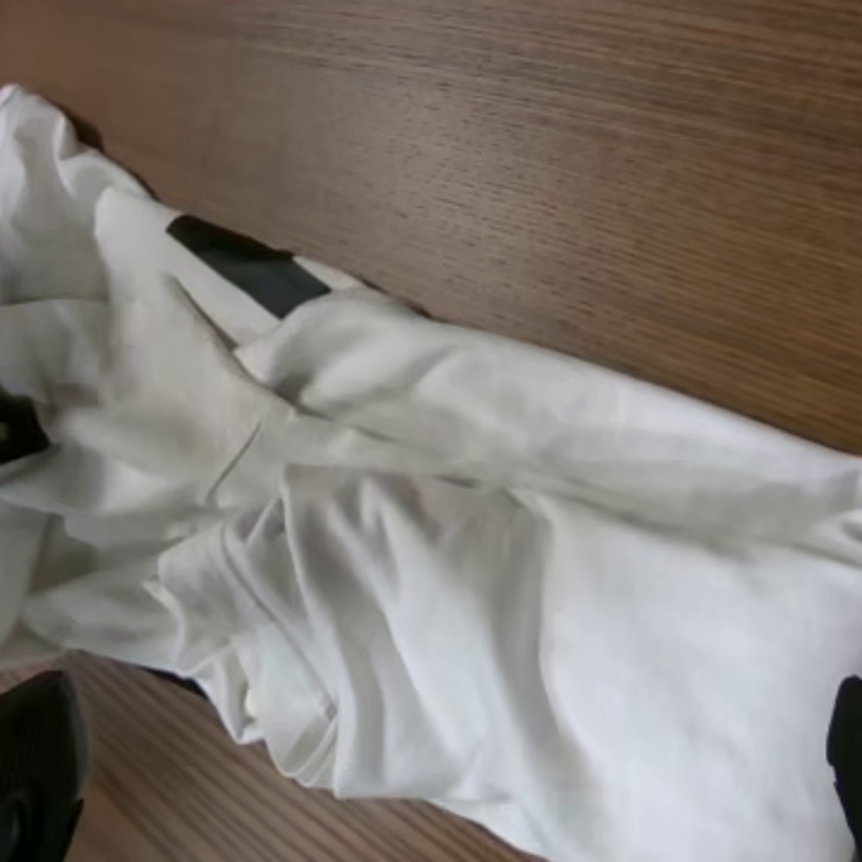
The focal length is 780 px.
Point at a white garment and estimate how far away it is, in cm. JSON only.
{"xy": [511, 583], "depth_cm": 23.1}
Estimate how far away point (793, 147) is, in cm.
21.7
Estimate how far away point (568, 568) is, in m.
0.231
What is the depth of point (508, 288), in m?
0.259
